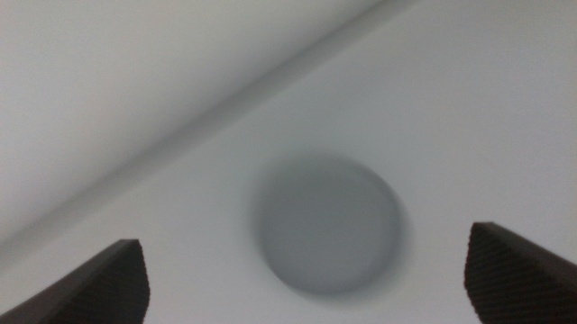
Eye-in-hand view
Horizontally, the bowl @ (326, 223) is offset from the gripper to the right.
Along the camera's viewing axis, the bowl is 54 centimetres out.
